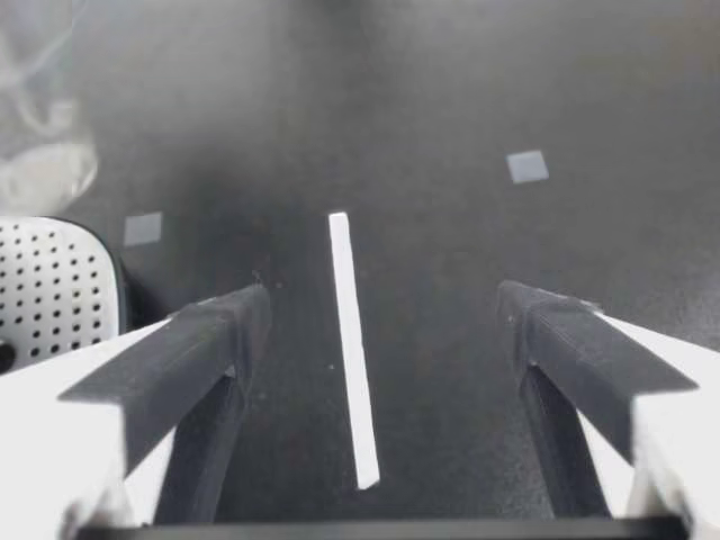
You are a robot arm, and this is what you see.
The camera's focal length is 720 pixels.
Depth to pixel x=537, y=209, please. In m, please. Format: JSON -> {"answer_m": 0.36}
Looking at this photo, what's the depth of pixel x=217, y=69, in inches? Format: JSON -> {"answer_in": 17}
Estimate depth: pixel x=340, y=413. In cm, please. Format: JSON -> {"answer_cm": 33}
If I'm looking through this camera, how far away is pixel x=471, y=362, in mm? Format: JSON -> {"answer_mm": 331}
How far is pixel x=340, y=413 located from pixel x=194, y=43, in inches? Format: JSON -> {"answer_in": 10}
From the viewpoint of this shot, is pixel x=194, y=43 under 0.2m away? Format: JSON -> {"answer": false}
